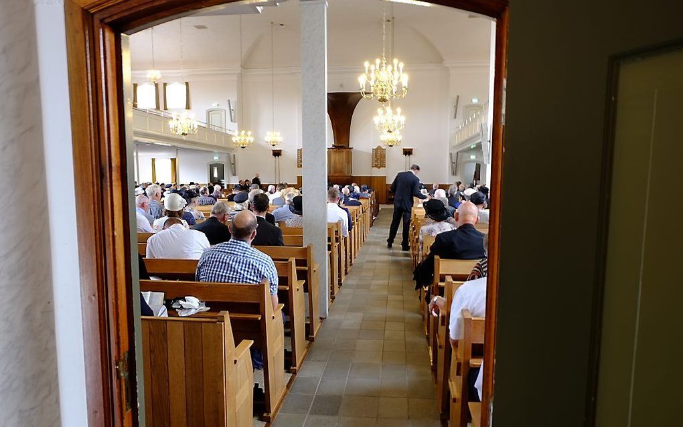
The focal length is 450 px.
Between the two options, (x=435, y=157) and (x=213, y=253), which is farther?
(x=435, y=157)

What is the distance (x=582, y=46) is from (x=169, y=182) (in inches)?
838

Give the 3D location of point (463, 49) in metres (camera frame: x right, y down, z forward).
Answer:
(4.49, -6.04, 16.58)

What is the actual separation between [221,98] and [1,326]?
18.6m

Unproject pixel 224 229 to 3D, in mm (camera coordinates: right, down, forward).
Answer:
(-1152, 155, 4449)

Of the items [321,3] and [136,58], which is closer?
[321,3]

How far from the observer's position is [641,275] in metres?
0.76

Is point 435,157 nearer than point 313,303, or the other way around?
point 313,303

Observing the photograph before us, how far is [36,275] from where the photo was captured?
1299 millimetres

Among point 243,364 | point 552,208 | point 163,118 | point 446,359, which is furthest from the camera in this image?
point 163,118

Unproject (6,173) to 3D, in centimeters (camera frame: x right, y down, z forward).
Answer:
(-92, -11, 124)

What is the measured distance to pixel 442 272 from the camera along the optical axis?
3473 millimetres

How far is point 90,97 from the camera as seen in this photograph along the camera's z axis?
1.25 metres

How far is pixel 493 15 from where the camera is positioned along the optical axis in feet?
3.85

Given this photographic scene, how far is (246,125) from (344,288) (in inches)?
574

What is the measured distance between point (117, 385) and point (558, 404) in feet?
3.91

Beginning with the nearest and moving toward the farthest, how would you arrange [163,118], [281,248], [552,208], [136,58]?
[552,208] < [281,248] < [163,118] < [136,58]

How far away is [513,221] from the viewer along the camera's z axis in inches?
34.2

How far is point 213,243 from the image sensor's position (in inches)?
176

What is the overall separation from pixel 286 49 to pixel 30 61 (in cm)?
1767

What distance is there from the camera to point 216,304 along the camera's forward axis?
297 centimetres

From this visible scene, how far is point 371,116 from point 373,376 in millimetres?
15834

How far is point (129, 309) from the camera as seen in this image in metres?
1.37
